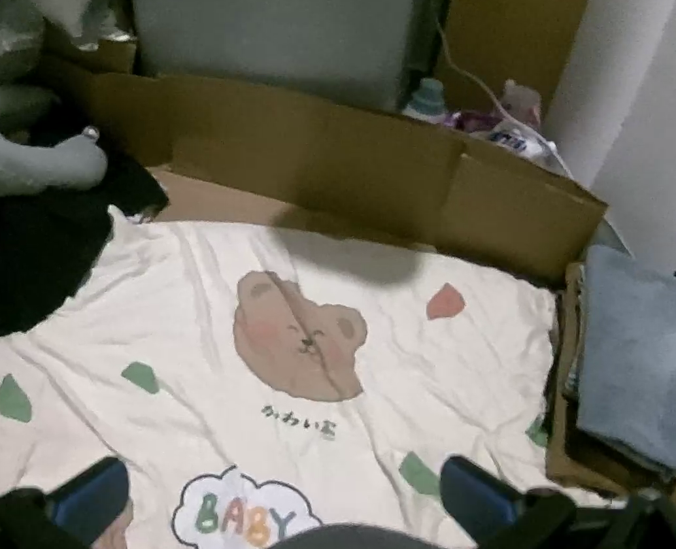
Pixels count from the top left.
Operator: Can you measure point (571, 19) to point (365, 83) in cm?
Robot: 44.2cm
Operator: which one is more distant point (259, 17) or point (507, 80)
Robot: point (507, 80)
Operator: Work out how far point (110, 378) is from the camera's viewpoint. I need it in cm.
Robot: 58.8cm
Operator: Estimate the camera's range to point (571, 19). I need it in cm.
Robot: 76.1cm
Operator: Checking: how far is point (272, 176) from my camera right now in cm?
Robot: 85.1cm
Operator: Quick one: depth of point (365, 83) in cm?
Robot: 74.6cm
